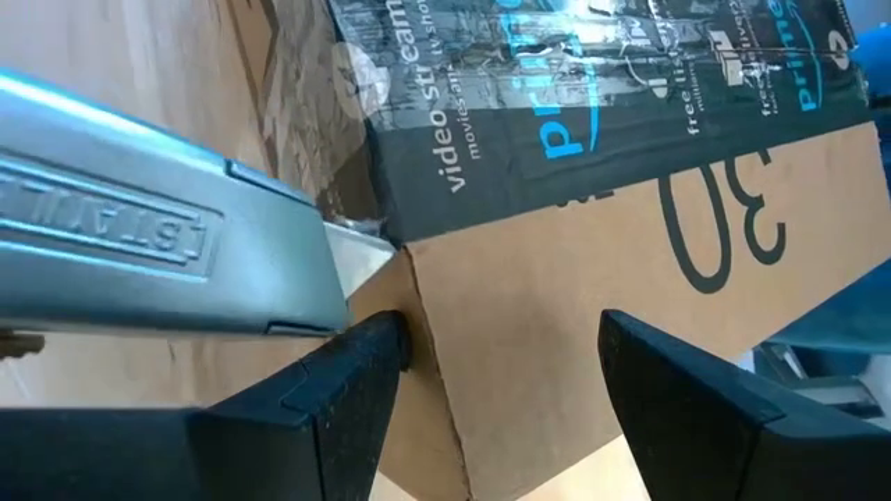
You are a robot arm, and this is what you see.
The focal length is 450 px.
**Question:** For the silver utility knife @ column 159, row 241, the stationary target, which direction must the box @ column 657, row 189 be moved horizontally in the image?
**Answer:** left

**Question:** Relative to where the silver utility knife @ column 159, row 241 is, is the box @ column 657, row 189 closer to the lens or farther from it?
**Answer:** farther

